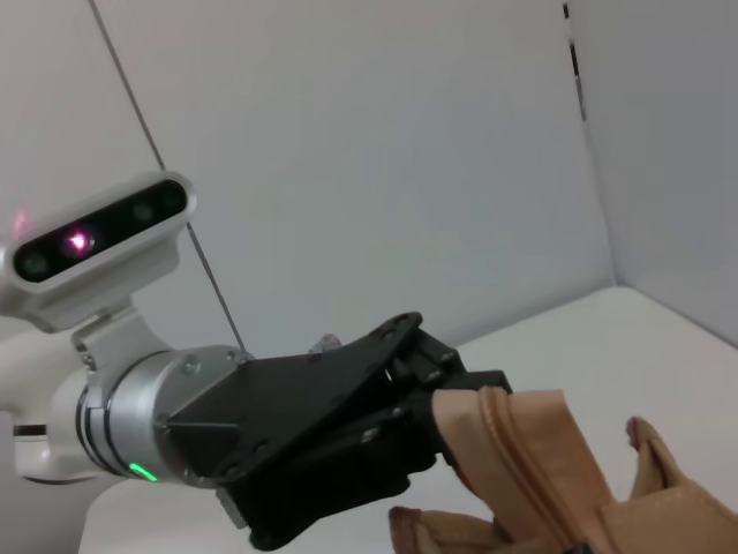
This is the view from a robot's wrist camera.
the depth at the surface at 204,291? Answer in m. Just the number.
0.683
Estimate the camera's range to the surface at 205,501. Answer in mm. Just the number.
642
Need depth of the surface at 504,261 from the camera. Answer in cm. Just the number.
75.6
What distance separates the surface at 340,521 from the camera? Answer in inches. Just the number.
22.4
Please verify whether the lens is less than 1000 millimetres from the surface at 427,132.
Yep.
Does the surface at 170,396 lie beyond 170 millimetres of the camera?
Yep.
